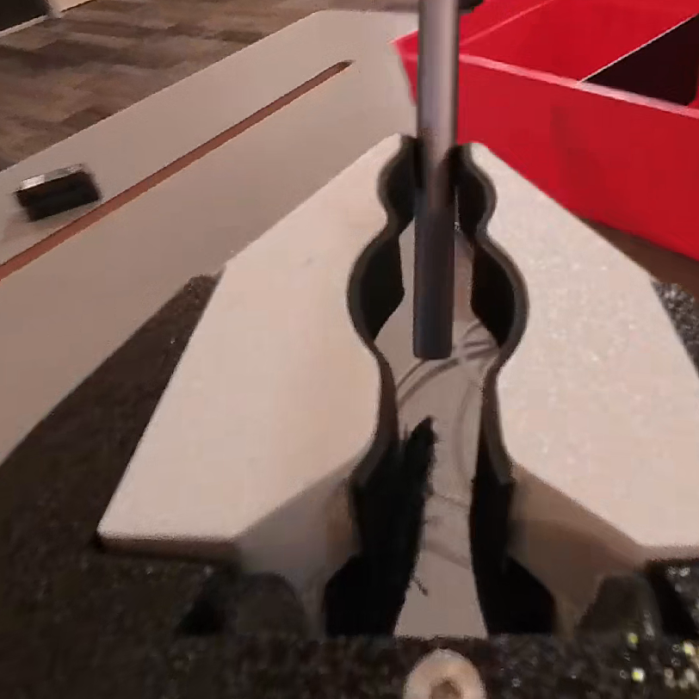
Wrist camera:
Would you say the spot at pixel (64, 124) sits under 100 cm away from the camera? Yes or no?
no

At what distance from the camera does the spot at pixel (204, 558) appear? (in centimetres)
7.0 cm

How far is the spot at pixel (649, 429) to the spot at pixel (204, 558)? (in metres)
0.046 m

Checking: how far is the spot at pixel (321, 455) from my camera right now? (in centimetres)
7.6 cm

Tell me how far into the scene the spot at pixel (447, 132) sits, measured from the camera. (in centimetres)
13.3 cm

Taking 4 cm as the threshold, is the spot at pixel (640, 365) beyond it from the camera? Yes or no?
yes

